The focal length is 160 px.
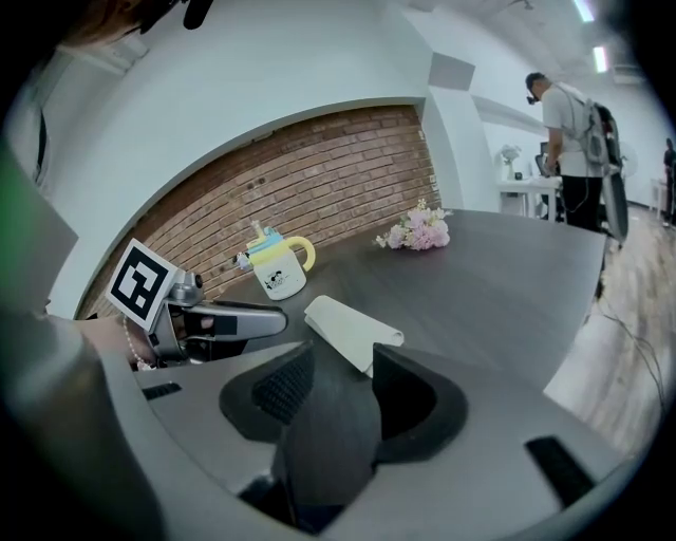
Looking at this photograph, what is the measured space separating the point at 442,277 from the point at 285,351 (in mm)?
286

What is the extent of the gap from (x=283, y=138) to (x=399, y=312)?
3.174 feet

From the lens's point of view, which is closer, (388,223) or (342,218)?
(388,223)

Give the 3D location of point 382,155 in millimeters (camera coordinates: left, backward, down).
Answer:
(-253, -807, -658)

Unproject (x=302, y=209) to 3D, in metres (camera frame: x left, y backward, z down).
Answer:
(0.203, -0.836, -0.321)

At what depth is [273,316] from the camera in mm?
165

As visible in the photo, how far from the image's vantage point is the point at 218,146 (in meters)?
0.535

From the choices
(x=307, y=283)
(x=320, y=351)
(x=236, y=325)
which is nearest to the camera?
(x=236, y=325)

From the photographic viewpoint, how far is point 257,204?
781 millimetres

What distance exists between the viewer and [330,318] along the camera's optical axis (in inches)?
8.97

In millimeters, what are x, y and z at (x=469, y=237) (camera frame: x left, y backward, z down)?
(-343, -352, -82)

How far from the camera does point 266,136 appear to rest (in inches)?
26.24

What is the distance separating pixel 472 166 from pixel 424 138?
35.4 centimetres

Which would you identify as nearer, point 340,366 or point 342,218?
point 340,366

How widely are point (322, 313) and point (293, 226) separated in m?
0.719

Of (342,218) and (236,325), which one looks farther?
(342,218)

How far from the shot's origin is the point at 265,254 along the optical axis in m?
0.362

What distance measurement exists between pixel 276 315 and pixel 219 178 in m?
0.960

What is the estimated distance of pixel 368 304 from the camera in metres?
0.274

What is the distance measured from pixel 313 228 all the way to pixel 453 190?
35.10 inches

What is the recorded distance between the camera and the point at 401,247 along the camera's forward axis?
0.439m

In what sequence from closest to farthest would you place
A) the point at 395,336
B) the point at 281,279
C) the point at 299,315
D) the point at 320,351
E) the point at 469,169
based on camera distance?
the point at 395,336, the point at 320,351, the point at 299,315, the point at 281,279, the point at 469,169

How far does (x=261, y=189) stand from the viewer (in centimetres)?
76.0
